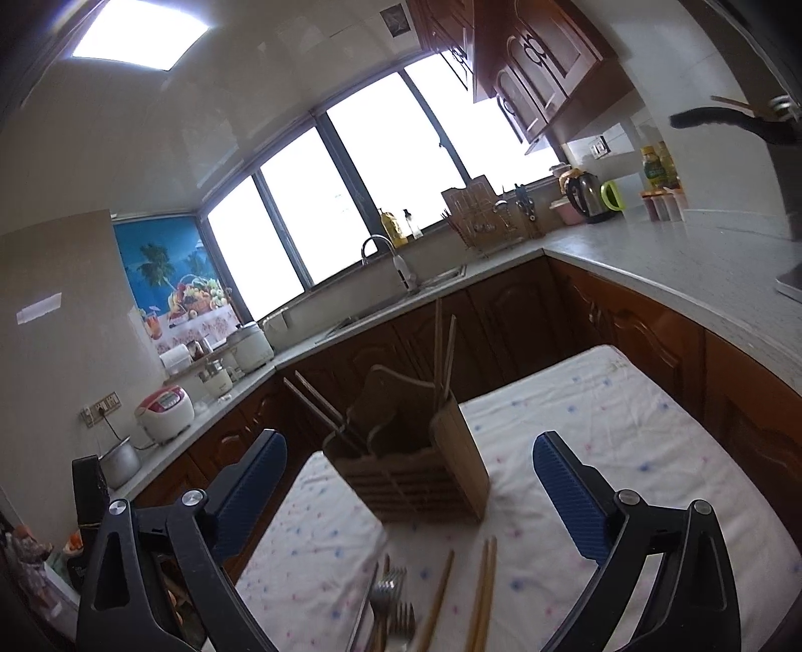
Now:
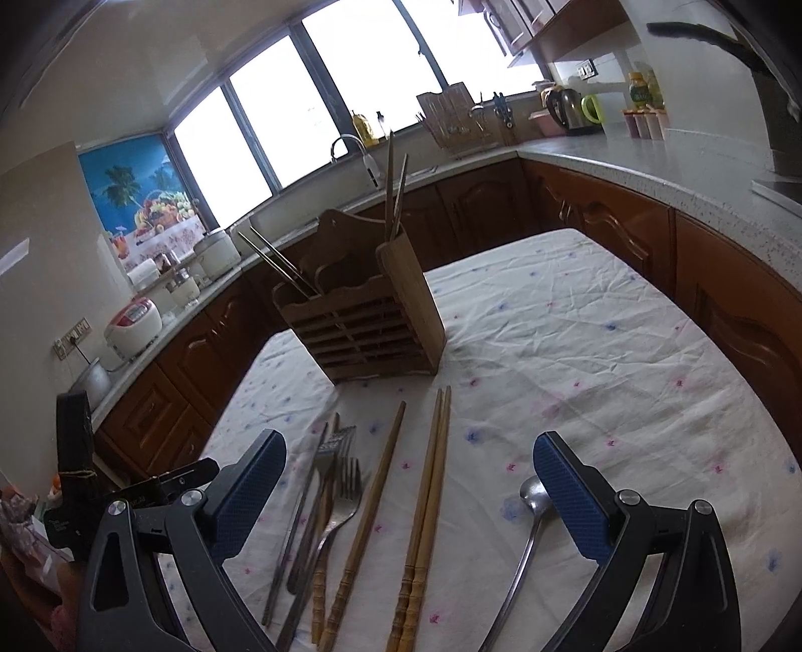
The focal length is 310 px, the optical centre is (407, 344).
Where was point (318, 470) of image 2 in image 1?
[371, 607]
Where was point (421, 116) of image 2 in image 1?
[447, 213]
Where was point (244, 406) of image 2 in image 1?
[289, 531]
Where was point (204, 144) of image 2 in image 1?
[237, 233]
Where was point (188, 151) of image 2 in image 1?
[220, 238]
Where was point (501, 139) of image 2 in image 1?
[525, 233]
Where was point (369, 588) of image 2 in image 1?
out of view
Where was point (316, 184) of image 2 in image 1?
[347, 283]
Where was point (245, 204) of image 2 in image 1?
[278, 298]
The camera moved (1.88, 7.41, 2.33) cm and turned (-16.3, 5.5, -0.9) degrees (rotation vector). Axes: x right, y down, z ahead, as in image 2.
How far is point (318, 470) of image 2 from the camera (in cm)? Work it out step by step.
Match in image 1: (371, 607)
Lens distortion: too large to triangulate
Estimated depth ≈ 26.5 cm
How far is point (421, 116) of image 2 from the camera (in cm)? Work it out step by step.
Match in image 1: (447, 213)
Lens distortion: too large to triangulate
Estimated depth ≈ 123.8 cm
